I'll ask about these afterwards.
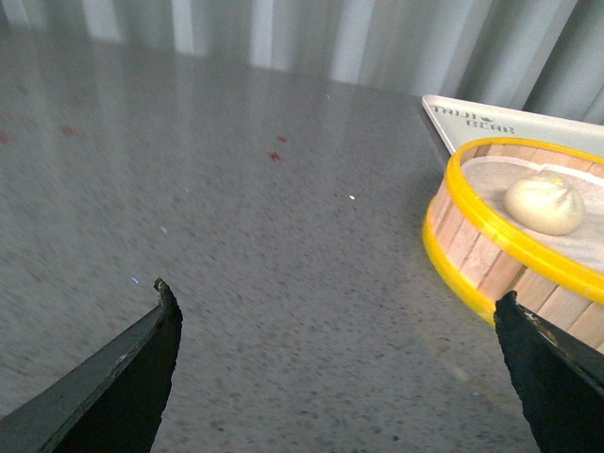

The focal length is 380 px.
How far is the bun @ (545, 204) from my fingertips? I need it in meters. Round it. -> 0.27m.
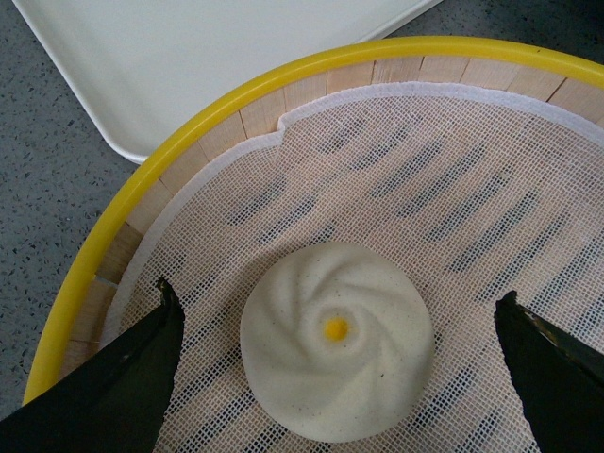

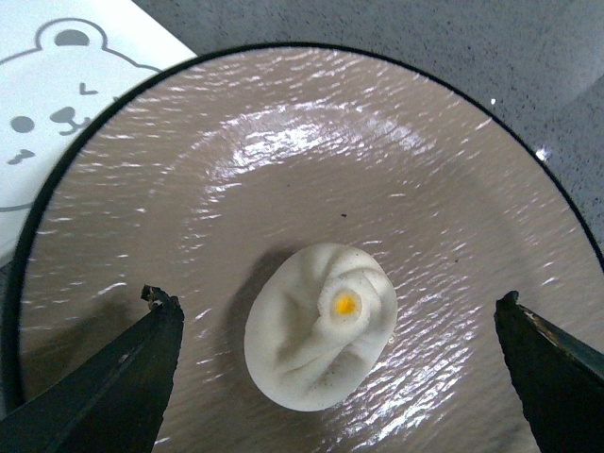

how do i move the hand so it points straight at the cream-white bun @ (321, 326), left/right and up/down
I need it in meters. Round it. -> 0.00m left; 0.01m down.
